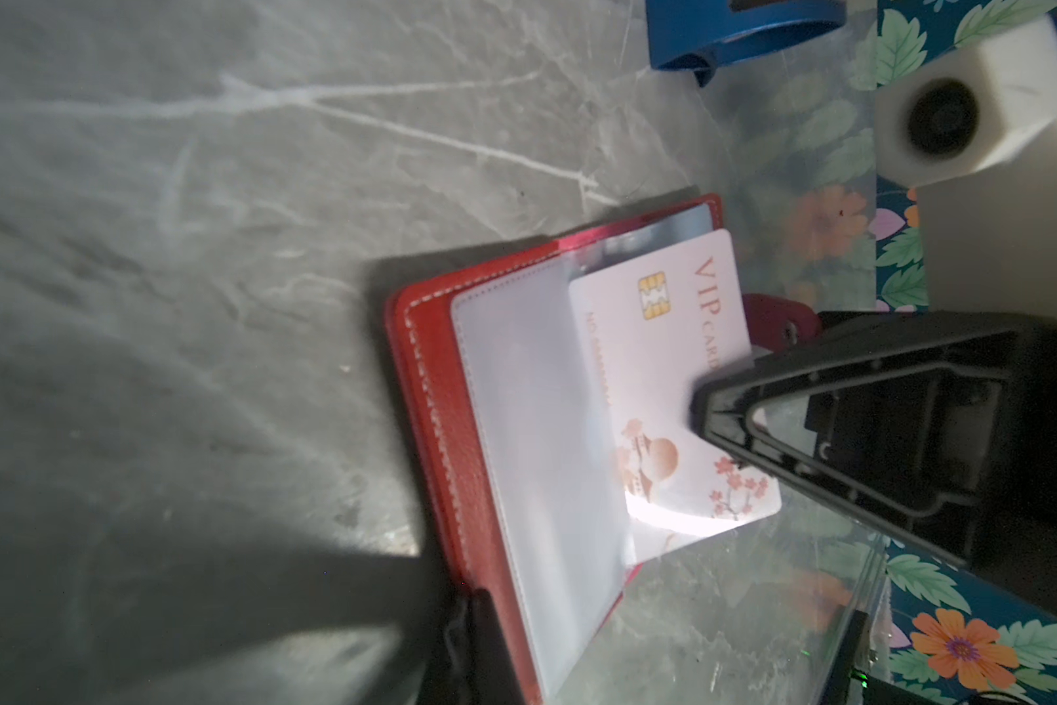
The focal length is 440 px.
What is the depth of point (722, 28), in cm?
13.9
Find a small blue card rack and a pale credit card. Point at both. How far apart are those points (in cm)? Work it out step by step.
Small blue card rack: pixel (741, 27), depth ≈ 13.8 cm
Pale credit card: pixel (652, 348), depth ≈ 12.5 cm
Difference in the image plane ≈ 10.0 cm
Depth difference = 13.8 - 12.5 = 1.3 cm
Total distance = sqrt(difference in the image plane^2 + depth difference^2) = sqrt(10.0^2 + 1.3^2) = 10.1 cm
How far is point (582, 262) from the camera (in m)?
0.120
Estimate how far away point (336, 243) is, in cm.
7.8
